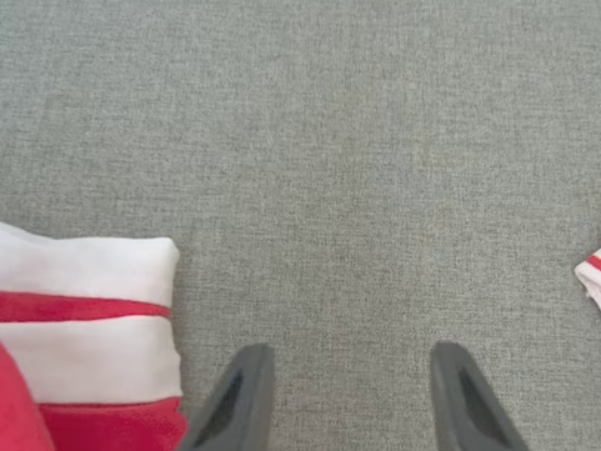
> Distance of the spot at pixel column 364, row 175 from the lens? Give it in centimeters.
approximately 22.7 cm
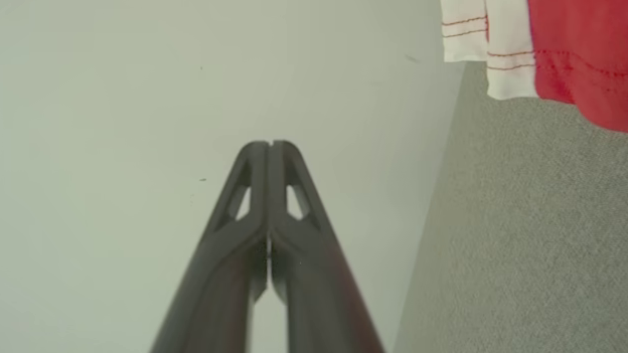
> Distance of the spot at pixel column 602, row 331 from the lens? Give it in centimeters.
approximately 23.2 cm
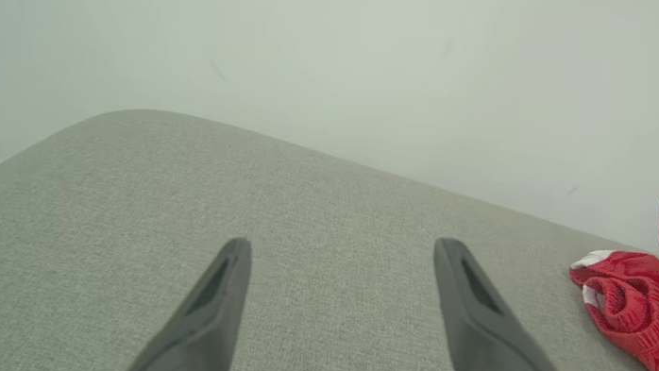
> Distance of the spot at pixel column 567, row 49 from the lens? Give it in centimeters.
approximately 59.7 cm
